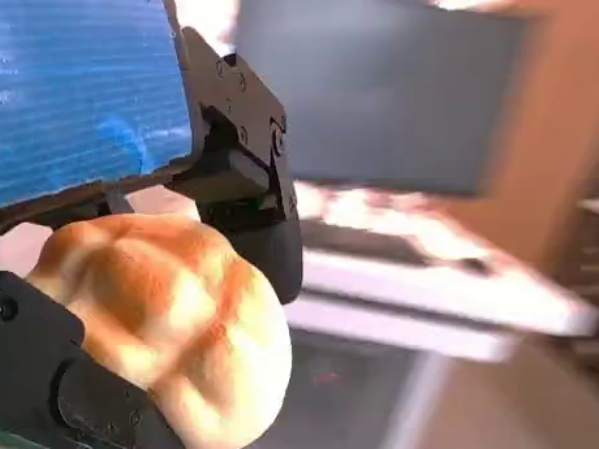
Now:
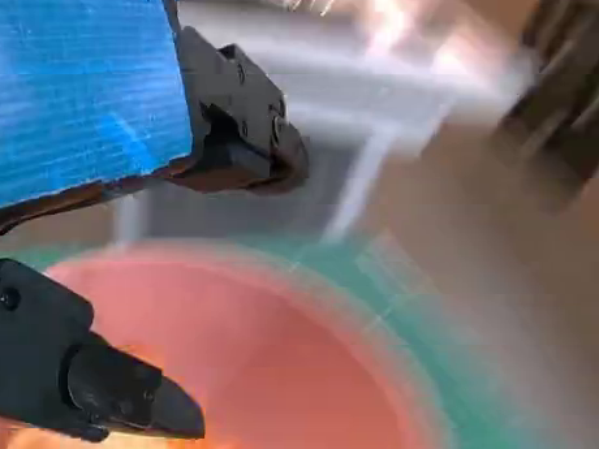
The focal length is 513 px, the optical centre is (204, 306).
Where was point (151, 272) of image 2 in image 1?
out of view
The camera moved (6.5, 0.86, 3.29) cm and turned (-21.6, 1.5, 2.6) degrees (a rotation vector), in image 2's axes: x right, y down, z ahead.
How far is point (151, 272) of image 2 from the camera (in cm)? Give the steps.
Same point in image 1: out of view, so can't triangulate
Depth ~ 26.4 cm
